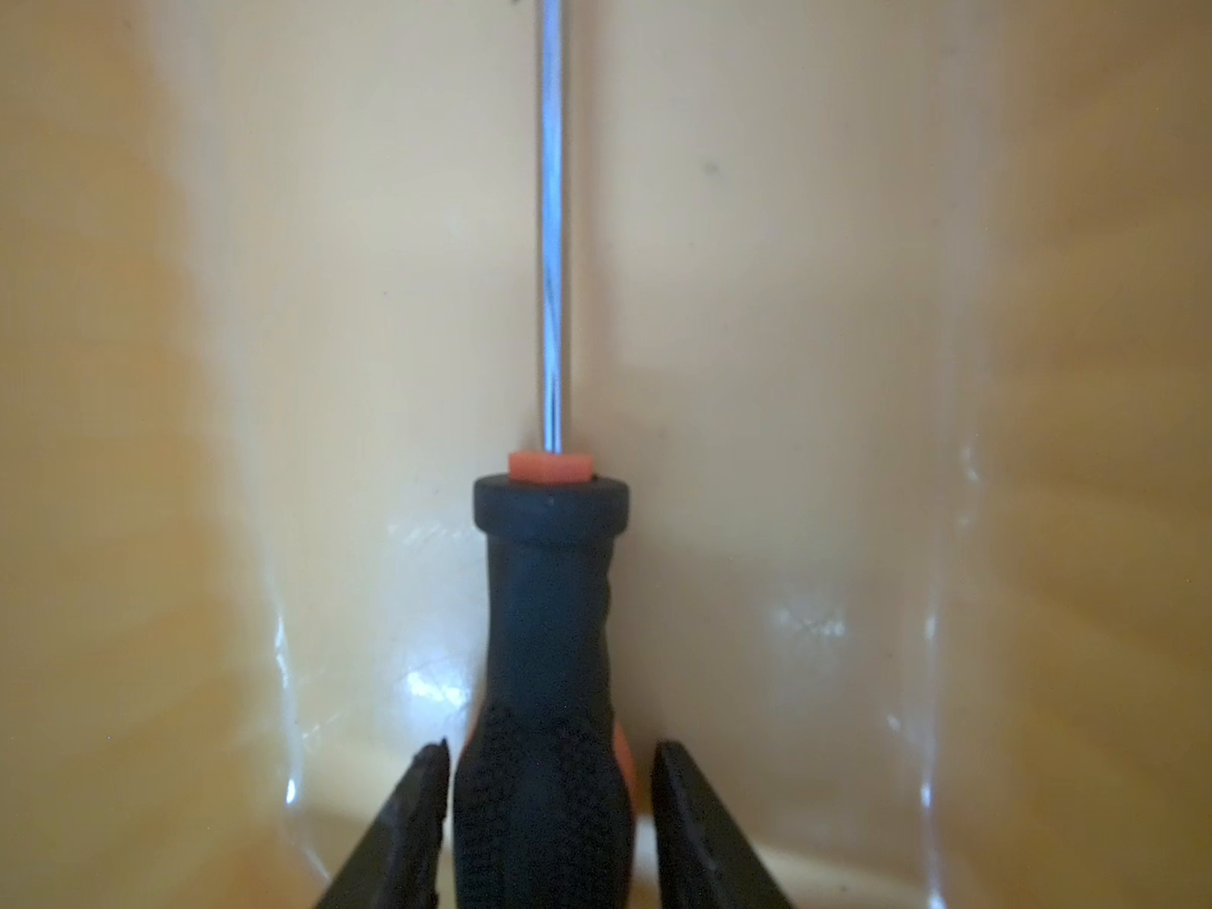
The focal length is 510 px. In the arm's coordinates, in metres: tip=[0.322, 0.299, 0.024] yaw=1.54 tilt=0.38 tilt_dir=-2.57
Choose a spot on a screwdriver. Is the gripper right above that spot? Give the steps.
Screwdriver: pixel (542, 790)
Spot straight below the gripper: (547, 763)
Offset right in the picture ~ 0.003 m
Offset up in the picture ~ 0.006 m (as if seen from straight overhead; perspective puts the point's pixel below the landing spot)
Picture right, in the arm's axes = (cos(yaw), sin(yaw)) = (cos(1.54), sin(1.54)) = (0.031, 1.000)
Picture up, in the arm's axes = (-sin(yaw), cos(yaw)) = (-1.000, 0.031)
Move = offset right * picture right + offset up * picture up = 0.003 * (0.031, 1.000) + 0.006 * (-1.000, 0.031) = (-0.006, 0.003) m
New position = tip + move = (0.322, 0.299) + (-0.006, 0.003) = (0.316, 0.302) m
Distance to move = sqrt((-0.006)**2 + 0.003**2) = 0.007 m
Lined up (within 0.02 m)? 0.007 < 0.02, so yes
